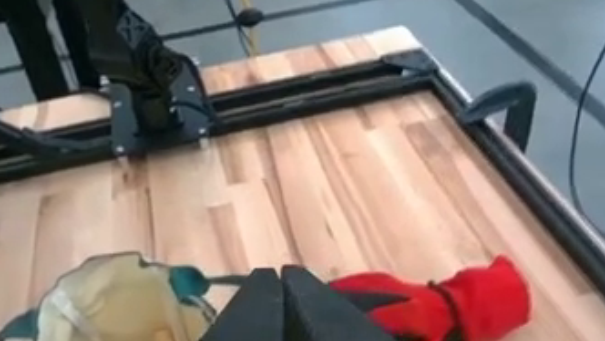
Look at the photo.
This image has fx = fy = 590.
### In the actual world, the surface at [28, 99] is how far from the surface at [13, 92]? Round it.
12 cm.

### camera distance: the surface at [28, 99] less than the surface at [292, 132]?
No.

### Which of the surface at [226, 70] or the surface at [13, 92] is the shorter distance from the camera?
The surface at [226, 70].

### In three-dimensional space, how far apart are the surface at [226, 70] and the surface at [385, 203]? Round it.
36 cm.

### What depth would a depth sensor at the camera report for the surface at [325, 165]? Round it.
71 cm.

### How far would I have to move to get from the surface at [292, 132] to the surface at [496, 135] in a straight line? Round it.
24 cm.

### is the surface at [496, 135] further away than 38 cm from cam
Yes.

